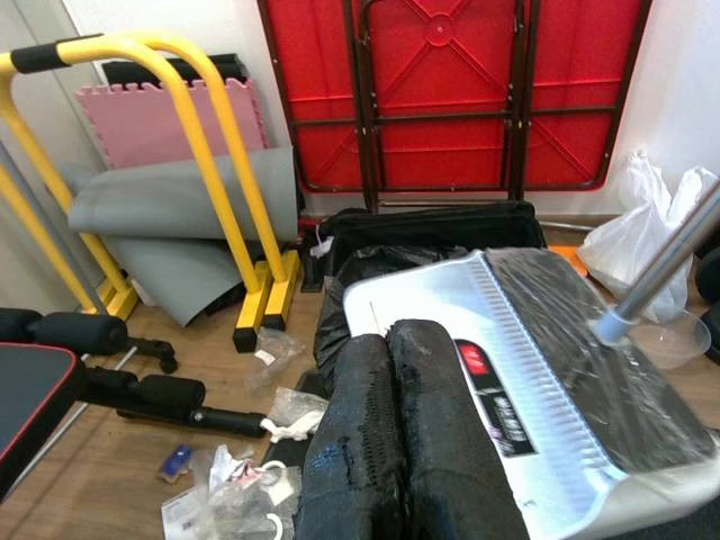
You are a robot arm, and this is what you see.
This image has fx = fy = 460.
range delta pixel (95, 90) minus pixel (678, 487) ... 95.0 cm
nearer item, pixel (694, 303) vs pixel (24, 406) ... Pixel (24, 406)
line length pixel (74, 125) to pixel (95, 90) ... 16.1 cm
d_depth(pixel (74, 125), pixel (443, 309)) ... 87.7 cm
pixel (701, 282) camera depth ... 108.0 cm
